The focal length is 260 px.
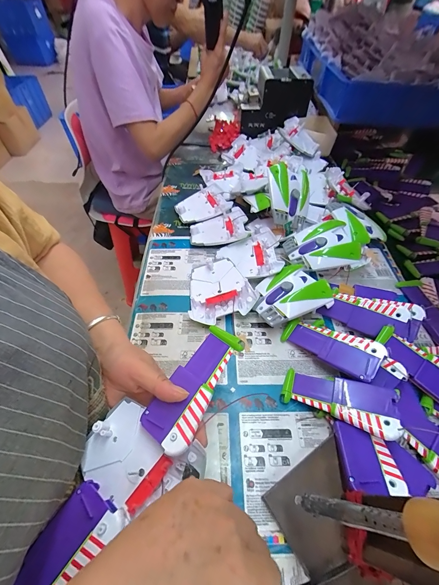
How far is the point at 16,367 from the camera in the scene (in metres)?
0.174

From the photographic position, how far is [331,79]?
1.965 feet

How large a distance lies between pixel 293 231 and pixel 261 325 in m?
0.198

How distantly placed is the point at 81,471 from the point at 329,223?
0.483 m

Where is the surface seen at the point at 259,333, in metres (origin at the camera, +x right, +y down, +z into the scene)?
(0.058, 0.059, 0.373)

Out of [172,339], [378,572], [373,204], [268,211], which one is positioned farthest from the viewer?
[373,204]

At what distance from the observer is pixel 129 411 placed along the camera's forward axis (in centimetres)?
26.1

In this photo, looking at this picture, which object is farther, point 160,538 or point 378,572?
point 378,572

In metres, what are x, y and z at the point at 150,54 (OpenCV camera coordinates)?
(-0.178, -0.617, 0.670)

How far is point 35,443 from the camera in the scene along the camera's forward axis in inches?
7.07

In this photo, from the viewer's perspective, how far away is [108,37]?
0.534 meters

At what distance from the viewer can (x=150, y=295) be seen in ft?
1.348

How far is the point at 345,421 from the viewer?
0.279m

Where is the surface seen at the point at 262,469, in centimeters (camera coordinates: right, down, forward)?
(4.5, 18.7, 27.3)

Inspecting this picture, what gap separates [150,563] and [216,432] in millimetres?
178

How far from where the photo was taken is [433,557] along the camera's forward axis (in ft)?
0.333

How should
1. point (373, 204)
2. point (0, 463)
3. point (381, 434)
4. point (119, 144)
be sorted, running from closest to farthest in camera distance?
point (0, 463), point (381, 434), point (373, 204), point (119, 144)

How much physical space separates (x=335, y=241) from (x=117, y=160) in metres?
0.652

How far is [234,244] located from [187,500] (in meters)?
0.372

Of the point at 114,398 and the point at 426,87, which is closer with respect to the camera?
the point at 114,398

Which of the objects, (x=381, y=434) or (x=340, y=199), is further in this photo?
(x=340, y=199)

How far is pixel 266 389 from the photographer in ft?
1.066

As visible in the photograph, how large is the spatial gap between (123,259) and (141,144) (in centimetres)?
54.9
